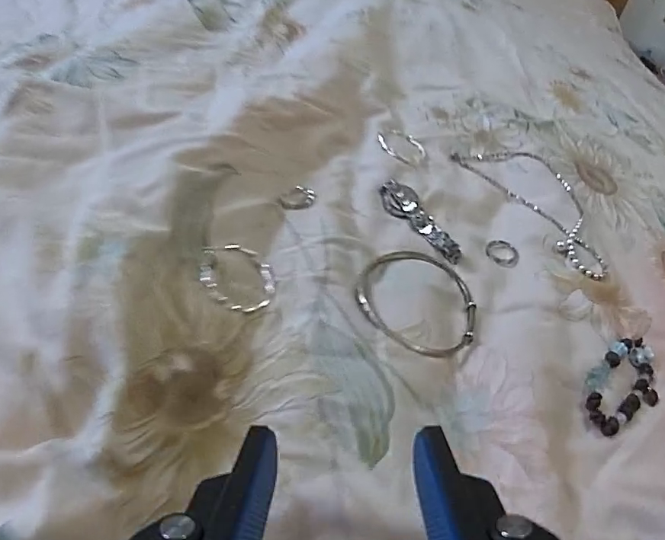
- What's the depth of the silver watch at (416, 218) in this frame? No need to be exact.
- 30 centimeters
- Is the separation between the surface at (515, 90) and the camera under 30 centimeters?
- no
- Which of the floral bedspread at (47, 260) and the surface at (242, 503) is at the greater distance from the camera?
- the floral bedspread at (47, 260)
- How do the surface at (501, 406) and the surface at (375, 188) compare, which is closer to the camera?
- the surface at (501, 406)
- I'd like the distance from the camera to the surface at (406, 326). No need to be exact.
- 24 centimeters
- How far apart are the floral bedspread at (47, 260) and the silver watch at (416, 218) in real space, point to point? No need to be exact.
- 22 centimeters
